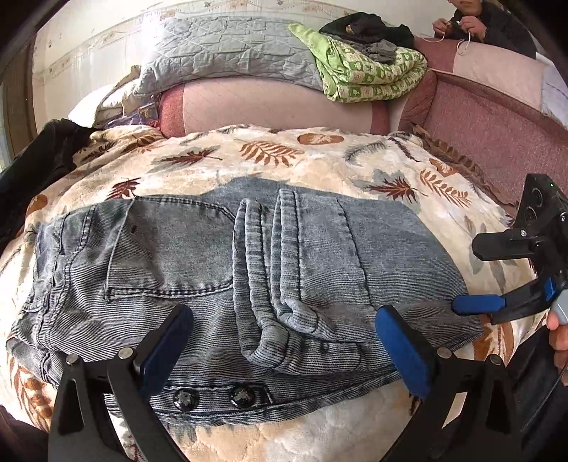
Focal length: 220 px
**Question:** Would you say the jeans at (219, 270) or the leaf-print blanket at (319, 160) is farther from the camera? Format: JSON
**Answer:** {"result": "leaf-print blanket"}

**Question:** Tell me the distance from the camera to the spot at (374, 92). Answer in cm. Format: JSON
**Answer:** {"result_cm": 52.7}

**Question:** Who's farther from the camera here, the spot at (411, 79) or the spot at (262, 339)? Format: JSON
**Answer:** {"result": "spot at (411, 79)"}

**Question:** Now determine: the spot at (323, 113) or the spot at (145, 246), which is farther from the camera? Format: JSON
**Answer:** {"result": "spot at (323, 113)"}

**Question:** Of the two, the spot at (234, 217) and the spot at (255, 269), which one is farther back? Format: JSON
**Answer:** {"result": "spot at (234, 217)"}

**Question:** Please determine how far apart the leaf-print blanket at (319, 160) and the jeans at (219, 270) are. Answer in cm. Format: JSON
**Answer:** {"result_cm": 24.9}

